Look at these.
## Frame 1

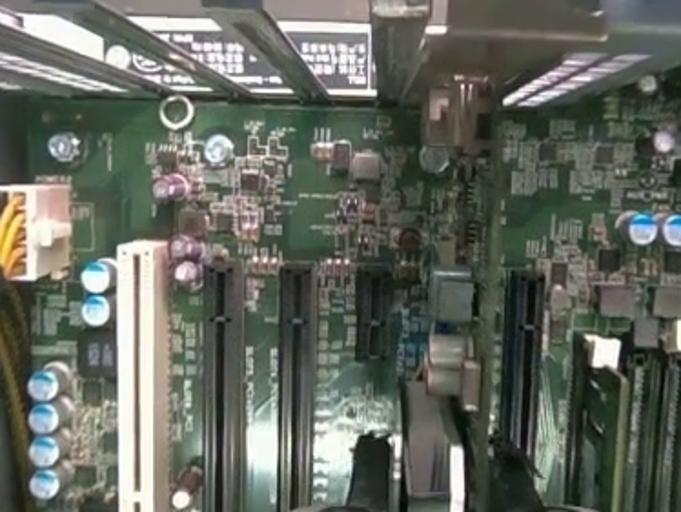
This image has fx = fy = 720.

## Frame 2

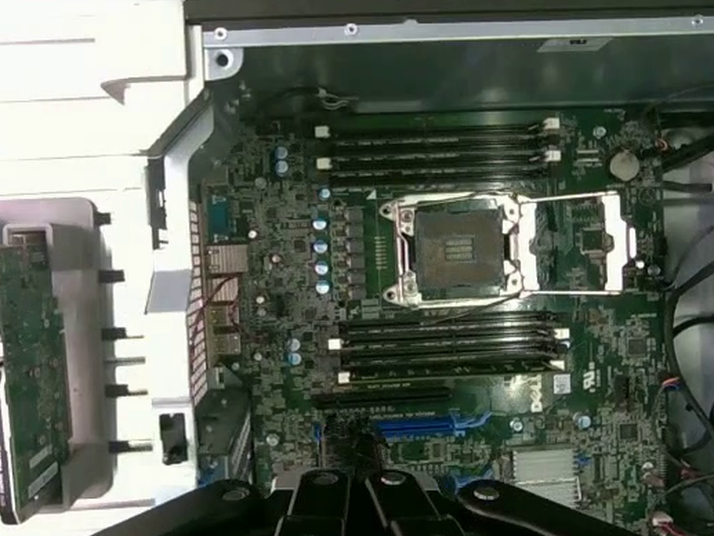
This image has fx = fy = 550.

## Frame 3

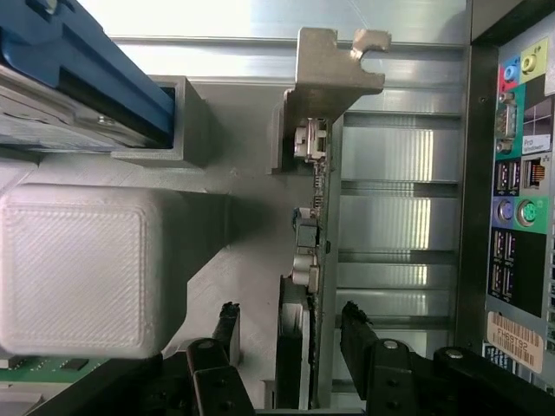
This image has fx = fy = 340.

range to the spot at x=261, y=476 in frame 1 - 8 inches
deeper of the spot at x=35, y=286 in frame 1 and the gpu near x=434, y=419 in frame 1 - the spot at x=35, y=286 in frame 1
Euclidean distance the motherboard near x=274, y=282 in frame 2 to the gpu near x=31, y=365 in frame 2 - 6 inches
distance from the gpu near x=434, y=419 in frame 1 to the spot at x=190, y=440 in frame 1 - 4 inches
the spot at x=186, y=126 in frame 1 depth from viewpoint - 8 inches
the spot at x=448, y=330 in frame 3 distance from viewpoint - 8 inches
